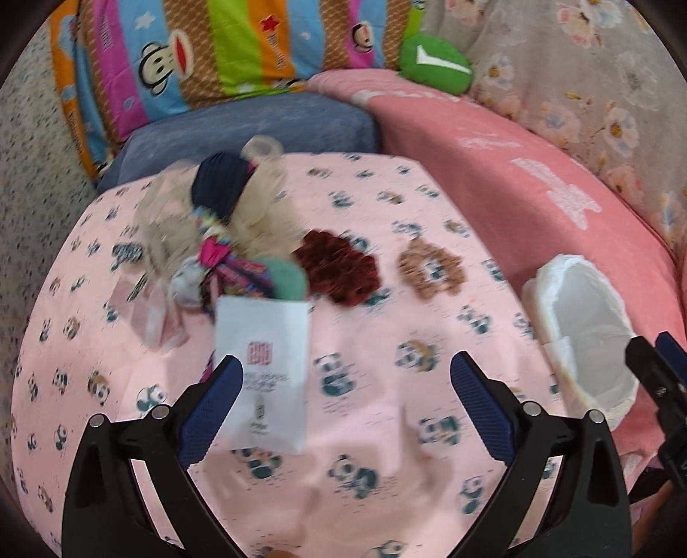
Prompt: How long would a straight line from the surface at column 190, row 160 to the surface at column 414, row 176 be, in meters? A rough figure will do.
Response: 0.46

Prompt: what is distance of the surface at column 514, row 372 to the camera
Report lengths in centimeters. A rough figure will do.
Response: 20

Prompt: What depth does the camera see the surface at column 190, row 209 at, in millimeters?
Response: 201

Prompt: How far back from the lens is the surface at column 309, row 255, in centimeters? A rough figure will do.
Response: 24

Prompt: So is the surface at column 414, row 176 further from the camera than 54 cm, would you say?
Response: no

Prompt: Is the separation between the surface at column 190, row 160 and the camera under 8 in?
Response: no

